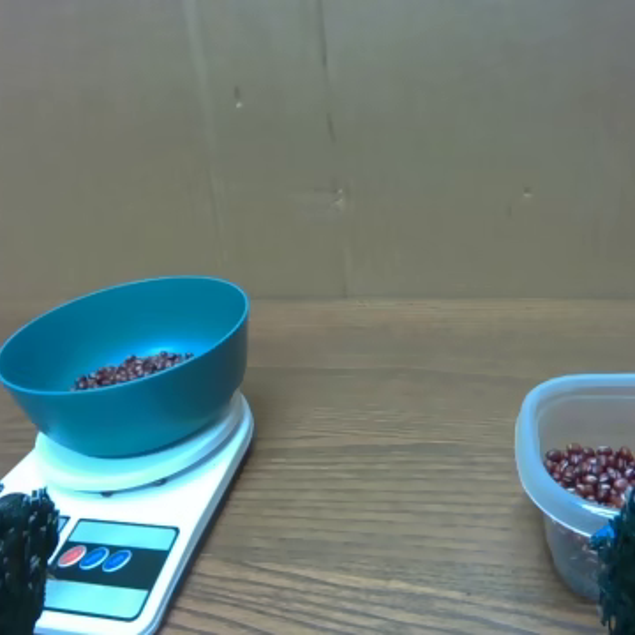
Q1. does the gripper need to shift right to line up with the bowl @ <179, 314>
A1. No.

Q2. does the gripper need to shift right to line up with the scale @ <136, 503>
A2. No.

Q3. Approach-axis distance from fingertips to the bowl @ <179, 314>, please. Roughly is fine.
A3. That'd be 35 centimetres.

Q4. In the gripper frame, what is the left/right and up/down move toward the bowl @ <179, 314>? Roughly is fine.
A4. Aligning the claw with the bowl @ <179, 314> in the tool frame takes 13 centimetres to the left and 12 centimetres down.

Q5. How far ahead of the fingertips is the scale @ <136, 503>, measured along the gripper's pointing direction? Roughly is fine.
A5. 19 centimetres along the approach axis.

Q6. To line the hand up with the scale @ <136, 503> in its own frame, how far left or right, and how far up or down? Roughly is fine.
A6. You'd move 12 centimetres to the left and 18 centimetres down.

